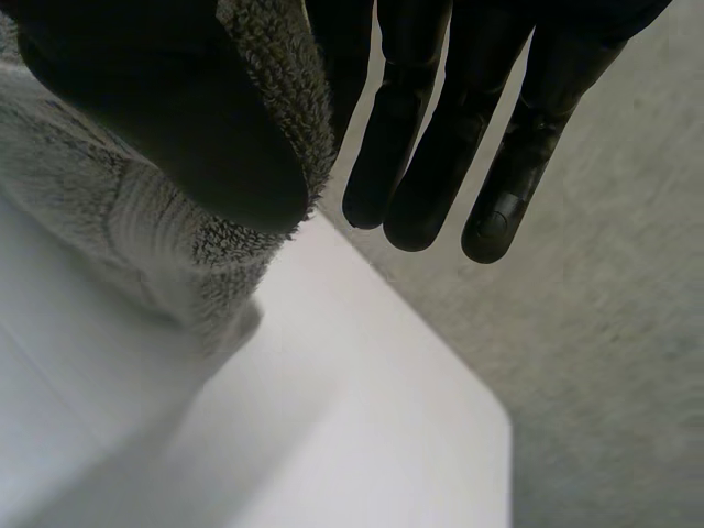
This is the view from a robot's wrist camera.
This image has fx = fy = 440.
Q: What distance separates pixel (606, 441) from pixel (493, 336)? Report lengths in mm. No need to be exact. Spell it out.
A: two hundred forty-five millimetres
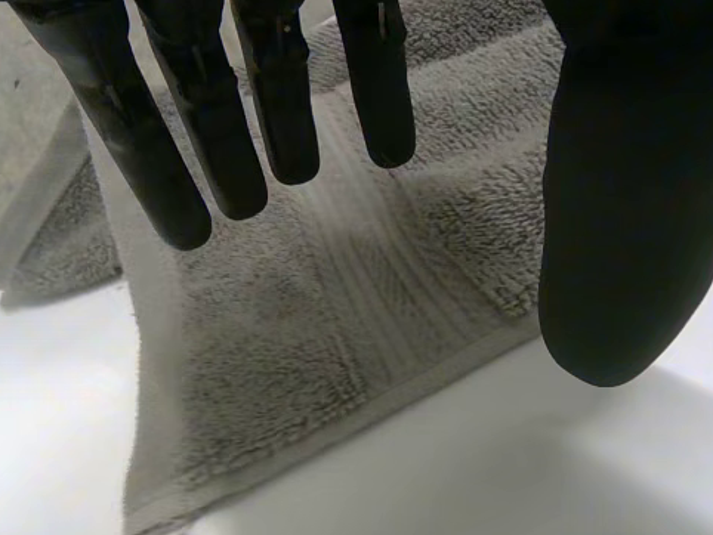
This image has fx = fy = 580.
Q: What distance separates pixel (265, 532) from pixel (201, 512)? Report lengths in mm. No need to be exact. Spell it out.
A: twenty-one millimetres
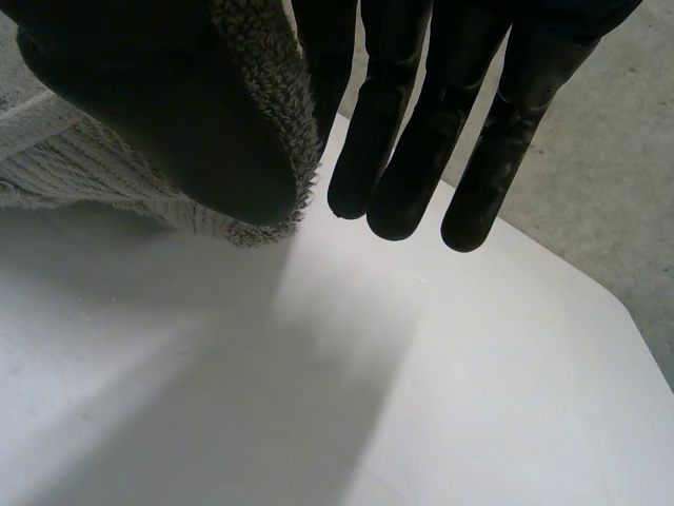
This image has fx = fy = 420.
Q: What distance separates pixel (83, 303) from pixel (145, 312)? Report lengths in mm. No need to be exact. Spell it out.
A: twenty-four millimetres
